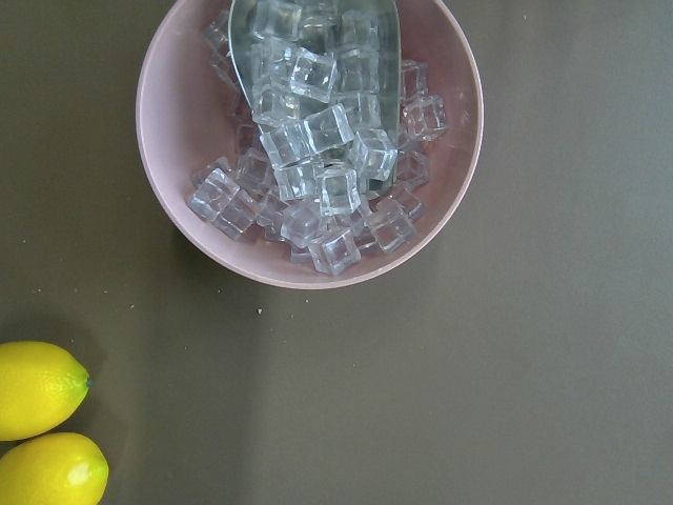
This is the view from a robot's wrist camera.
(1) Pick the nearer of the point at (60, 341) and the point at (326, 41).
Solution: point at (326, 41)
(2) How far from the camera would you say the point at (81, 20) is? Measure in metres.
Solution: 0.371
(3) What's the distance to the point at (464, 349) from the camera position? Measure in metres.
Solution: 0.382
